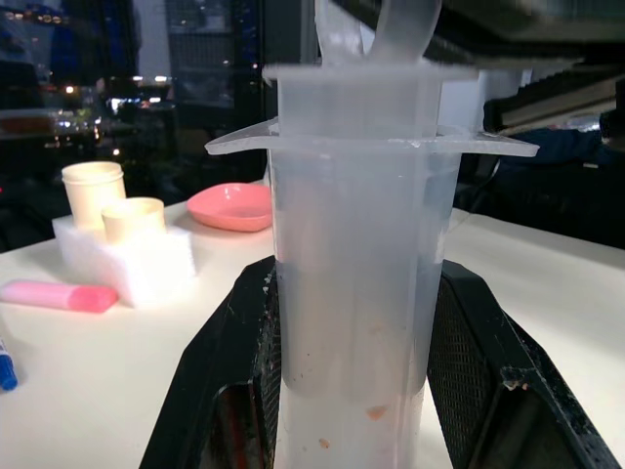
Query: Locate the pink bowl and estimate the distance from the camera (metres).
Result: (231, 206), 0.643 metres
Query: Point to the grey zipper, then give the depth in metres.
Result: can't see any grey zipper
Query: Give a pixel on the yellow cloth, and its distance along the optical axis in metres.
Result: can't see any yellow cloth
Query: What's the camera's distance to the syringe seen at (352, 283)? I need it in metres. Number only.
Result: 0.073
